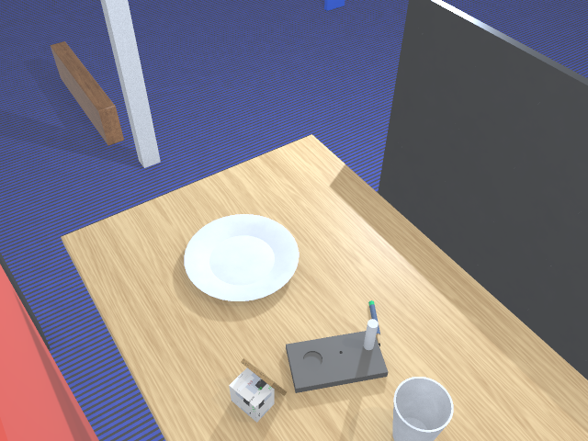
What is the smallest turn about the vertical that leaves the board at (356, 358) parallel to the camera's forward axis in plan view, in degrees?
~78°
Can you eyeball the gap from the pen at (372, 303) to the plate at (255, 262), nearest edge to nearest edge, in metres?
~0.149 m
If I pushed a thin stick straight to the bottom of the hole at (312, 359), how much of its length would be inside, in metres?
~0.004 m
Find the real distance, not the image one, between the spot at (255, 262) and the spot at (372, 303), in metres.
~0.240 m
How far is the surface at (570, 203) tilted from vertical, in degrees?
~0°
